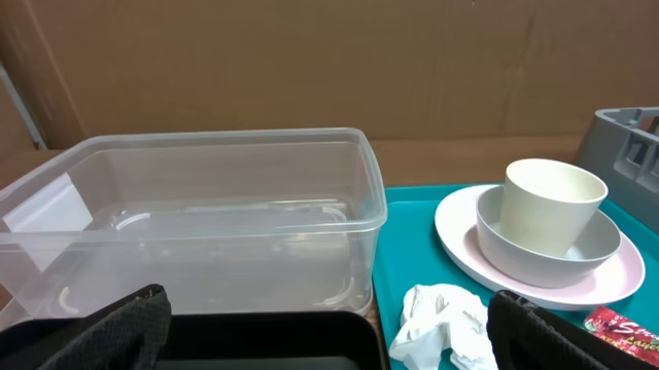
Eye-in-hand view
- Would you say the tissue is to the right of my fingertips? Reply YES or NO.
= YES
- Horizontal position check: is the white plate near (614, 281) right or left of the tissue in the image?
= right
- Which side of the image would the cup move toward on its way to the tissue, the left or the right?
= left
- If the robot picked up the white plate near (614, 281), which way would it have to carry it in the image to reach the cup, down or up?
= up
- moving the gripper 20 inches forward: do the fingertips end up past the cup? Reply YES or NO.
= YES
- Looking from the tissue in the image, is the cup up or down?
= up
